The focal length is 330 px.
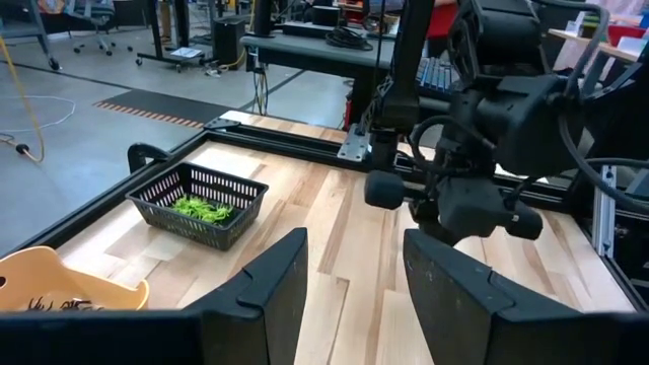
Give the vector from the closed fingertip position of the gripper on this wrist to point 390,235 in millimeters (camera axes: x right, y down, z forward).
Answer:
(85, 56, 382)

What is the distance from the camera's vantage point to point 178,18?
408.6 cm

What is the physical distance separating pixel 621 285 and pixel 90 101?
3612mm

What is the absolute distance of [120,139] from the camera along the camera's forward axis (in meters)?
2.372

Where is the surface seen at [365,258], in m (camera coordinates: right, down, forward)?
(0.052, 0.099, 0.446)

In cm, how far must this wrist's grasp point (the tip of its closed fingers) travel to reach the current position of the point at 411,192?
25.9

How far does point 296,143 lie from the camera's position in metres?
0.695

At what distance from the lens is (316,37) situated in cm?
103.2

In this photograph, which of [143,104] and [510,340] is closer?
[510,340]

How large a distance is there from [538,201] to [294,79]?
365.1cm

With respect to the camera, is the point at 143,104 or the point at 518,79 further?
the point at 143,104

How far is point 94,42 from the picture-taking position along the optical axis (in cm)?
457.8

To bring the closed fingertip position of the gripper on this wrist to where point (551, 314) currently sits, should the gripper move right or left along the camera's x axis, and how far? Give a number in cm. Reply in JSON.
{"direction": "right", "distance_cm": 2.8}

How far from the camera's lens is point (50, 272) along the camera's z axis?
0.331 meters

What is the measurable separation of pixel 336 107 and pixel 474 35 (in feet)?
9.982

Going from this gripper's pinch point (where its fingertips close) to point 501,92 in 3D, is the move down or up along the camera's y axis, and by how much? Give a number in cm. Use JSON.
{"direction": "up", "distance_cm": 9.6}

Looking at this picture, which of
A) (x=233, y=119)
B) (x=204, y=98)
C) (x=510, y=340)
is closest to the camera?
(x=510, y=340)

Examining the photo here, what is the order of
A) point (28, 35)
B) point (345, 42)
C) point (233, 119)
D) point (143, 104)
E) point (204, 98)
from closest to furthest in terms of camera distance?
point (233, 119) → point (345, 42) → point (143, 104) → point (204, 98) → point (28, 35)

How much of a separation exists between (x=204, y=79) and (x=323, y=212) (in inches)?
145.61

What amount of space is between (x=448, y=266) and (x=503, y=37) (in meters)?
0.292

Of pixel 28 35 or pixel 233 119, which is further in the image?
pixel 28 35

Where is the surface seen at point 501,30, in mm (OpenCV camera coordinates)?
(155, -138, 290)

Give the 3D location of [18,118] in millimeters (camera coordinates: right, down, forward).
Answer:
(-2366, -516, 2494)

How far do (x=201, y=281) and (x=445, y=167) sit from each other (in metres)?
0.302

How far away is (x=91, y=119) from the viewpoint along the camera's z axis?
2603 mm

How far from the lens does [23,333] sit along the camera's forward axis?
35mm

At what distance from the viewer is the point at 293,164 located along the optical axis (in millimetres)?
642
